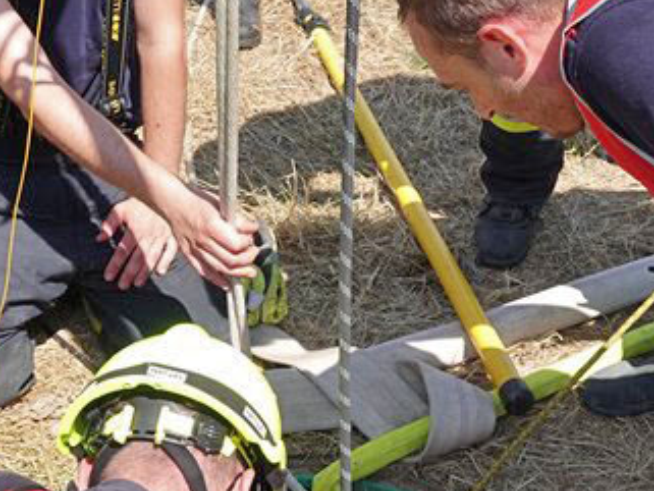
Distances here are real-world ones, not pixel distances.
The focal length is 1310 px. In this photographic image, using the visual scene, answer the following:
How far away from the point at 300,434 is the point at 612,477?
937 mm

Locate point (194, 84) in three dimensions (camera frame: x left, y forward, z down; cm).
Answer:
(56, 574, -69)

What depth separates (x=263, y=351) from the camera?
4.17 m

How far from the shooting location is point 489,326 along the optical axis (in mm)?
4125

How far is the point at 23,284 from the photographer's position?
14.1 feet

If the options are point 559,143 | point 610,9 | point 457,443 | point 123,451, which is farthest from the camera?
point 559,143

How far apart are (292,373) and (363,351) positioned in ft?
0.79

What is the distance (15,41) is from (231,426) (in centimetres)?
178

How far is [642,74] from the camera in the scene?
1868mm

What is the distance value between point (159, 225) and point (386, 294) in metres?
0.88

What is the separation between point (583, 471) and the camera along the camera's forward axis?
3705mm

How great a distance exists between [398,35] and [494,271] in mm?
1797

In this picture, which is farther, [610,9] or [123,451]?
[123,451]

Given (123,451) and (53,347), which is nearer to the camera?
(123,451)

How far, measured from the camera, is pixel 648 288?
438 cm

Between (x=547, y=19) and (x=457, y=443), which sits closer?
(x=547, y=19)

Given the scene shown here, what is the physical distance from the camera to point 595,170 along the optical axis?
5092 mm

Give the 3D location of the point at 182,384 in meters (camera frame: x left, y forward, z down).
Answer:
(0.27, 2.48, 0.26)

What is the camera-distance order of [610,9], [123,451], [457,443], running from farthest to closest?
1. [457,443]
2. [123,451]
3. [610,9]

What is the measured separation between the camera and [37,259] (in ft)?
14.2

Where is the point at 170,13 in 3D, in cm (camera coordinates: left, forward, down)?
(48, 416, -72)

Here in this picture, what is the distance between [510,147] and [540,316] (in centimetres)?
63

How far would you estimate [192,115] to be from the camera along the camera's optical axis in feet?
18.2
